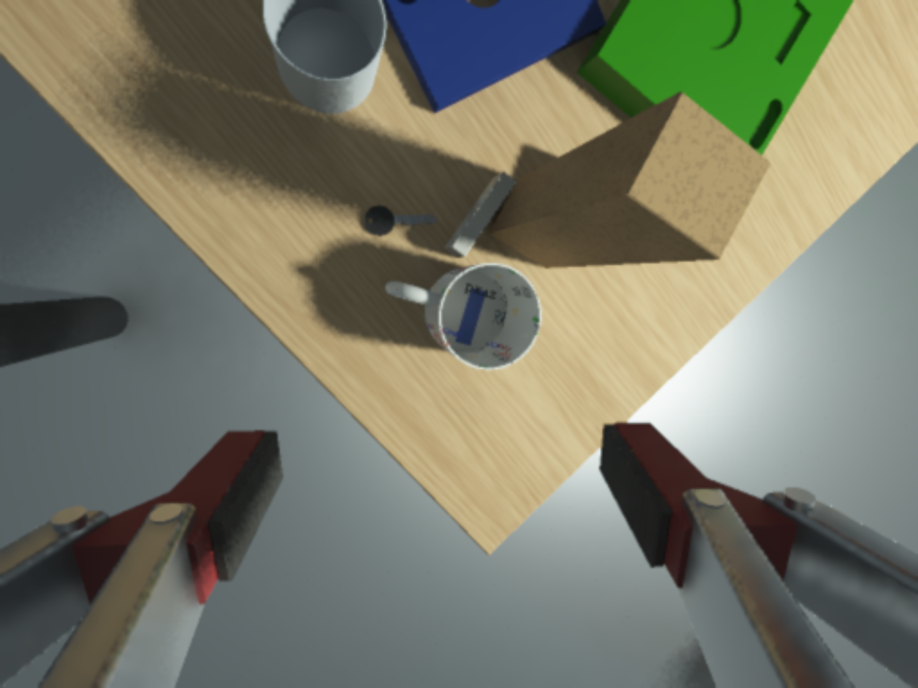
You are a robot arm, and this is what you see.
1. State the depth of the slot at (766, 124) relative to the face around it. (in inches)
About 0.3 inches.
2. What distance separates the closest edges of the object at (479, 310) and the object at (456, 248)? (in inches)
About 0.3 inches.
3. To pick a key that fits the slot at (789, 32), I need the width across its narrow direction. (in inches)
About 0.7 inches.
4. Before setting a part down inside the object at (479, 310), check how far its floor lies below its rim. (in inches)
About 2.6 inches.
